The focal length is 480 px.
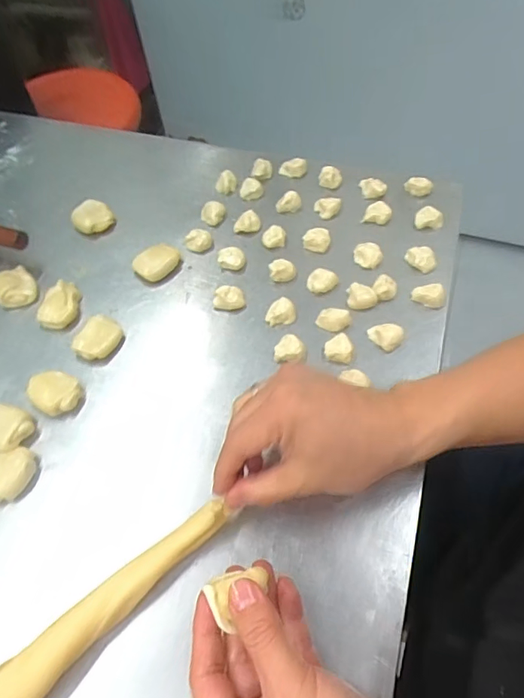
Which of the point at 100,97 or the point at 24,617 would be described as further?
the point at 100,97

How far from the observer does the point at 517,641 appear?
0.229 metres

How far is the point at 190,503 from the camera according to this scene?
373 mm

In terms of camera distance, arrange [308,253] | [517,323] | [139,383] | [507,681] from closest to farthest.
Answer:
1. [507,681]
2. [139,383]
3. [308,253]
4. [517,323]

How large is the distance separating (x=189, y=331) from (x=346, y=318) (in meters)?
0.148

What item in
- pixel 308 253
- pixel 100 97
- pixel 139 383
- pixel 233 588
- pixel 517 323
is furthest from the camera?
pixel 517 323

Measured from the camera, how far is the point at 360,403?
306 mm

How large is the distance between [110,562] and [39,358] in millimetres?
203

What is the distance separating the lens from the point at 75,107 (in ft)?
3.844

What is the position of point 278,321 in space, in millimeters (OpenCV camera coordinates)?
(16, -26, 454)

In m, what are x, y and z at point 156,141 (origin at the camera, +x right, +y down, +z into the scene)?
(-0.134, -0.266, 0.618)

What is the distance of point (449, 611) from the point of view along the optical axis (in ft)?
1.212

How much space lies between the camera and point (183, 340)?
0.456 m

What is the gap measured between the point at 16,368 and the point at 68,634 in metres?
0.235

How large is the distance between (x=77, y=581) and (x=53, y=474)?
91 millimetres

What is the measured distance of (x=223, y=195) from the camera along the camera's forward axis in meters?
0.566

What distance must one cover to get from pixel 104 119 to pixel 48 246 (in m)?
0.823

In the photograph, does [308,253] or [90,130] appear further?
[90,130]

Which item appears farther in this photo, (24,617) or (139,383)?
(139,383)

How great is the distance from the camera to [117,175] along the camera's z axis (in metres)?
0.587

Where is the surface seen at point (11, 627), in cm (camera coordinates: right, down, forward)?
(-16.8, 18.7, 32.4)

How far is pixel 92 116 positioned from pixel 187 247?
87.9 centimetres

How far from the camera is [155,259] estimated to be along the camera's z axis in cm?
49.2
